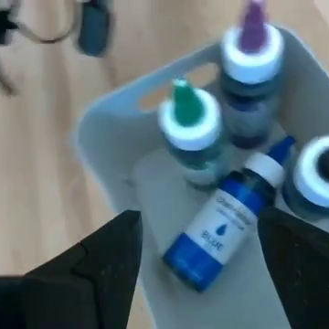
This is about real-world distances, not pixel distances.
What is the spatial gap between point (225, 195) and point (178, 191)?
57 mm

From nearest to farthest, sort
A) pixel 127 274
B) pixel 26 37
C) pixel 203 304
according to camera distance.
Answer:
pixel 127 274 → pixel 203 304 → pixel 26 37

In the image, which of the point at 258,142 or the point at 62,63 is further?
the point at 62,63

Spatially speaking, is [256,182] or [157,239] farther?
[157,239]

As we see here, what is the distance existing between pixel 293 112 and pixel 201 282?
12.8 centimetres

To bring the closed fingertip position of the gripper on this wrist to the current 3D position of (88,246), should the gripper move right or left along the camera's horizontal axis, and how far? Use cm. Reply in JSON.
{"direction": "left", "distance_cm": 3.2}

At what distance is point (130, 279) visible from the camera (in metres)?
0.086

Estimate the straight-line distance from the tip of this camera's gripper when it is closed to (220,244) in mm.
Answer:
72

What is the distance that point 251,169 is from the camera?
0.583 ft

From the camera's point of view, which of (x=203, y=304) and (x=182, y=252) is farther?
(x=203, y=304)

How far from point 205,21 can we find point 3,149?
0.732 ft

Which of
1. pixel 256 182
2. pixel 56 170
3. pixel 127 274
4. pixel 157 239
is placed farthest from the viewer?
pixel 56 170

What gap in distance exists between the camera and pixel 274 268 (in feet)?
0.299

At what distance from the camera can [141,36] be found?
0.928 feet

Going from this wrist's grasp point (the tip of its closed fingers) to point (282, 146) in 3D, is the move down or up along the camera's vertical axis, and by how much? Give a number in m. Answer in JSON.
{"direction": "up", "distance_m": 0.031}

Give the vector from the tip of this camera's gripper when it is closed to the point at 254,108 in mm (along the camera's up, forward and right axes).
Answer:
(51, 60, 38)

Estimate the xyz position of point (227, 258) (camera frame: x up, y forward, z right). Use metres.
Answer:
(-0.056, 0.175, 0.038)

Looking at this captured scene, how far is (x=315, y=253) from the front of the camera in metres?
0.070

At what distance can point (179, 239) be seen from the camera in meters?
0.181

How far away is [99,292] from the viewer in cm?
6.1

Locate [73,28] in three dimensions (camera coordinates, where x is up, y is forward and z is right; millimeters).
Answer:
(141, 307, -94)

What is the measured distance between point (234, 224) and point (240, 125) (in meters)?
0.063

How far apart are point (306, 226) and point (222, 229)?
92 millimetres

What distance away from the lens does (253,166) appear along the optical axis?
178 millimetres

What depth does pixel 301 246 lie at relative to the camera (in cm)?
7.6

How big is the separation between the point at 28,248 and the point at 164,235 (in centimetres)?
11.5

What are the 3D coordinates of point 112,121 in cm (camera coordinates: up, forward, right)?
(2.8, 19.2, -3.3)
